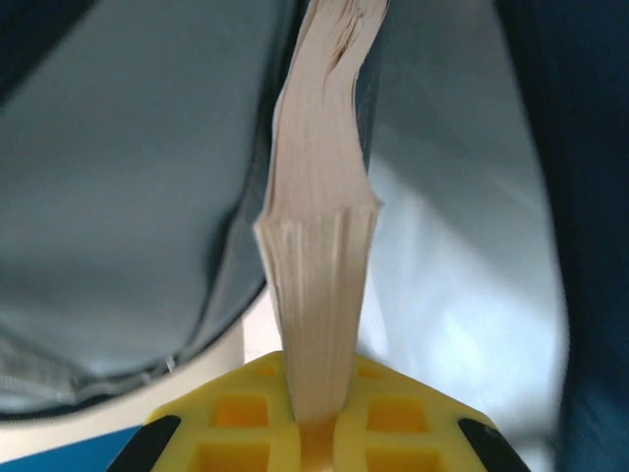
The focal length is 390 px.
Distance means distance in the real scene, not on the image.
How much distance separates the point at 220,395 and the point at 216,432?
0.011 meters

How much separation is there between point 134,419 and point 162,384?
0.067 m

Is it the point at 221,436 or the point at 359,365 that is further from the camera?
the point at 359,365

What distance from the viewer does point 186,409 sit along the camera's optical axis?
6.5 centimetres

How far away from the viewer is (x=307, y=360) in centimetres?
6.3

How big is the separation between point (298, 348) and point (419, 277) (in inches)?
6.56

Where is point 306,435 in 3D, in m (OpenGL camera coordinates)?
(-0.001, -0.033, -0.064)

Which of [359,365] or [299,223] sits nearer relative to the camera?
[299,223]

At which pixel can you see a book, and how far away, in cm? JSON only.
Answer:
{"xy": [319, 256], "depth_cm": 5.7}

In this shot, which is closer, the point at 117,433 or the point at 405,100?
the point at 405,100

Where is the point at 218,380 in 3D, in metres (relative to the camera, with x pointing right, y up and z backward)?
(-0.019, -0.028, -0.076)

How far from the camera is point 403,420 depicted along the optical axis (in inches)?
2.75

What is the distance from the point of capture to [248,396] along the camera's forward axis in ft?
0.232

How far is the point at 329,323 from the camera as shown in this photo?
0.061 meters

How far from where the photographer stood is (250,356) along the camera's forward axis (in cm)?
63.9

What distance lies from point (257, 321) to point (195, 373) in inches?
7.75

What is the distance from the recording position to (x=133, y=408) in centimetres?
64.2

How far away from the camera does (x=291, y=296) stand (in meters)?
0.059
